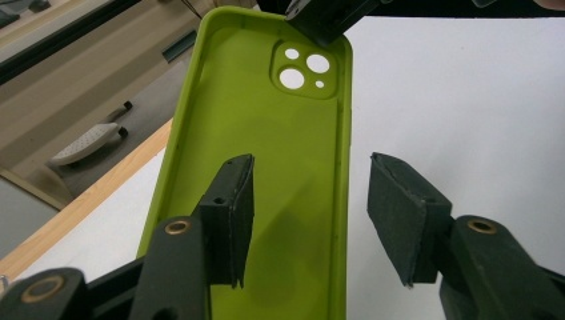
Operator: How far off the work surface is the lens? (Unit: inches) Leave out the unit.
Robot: 9.0
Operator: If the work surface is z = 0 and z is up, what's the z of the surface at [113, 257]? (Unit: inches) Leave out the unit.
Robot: 0.0
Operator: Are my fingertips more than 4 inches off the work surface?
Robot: Yes.
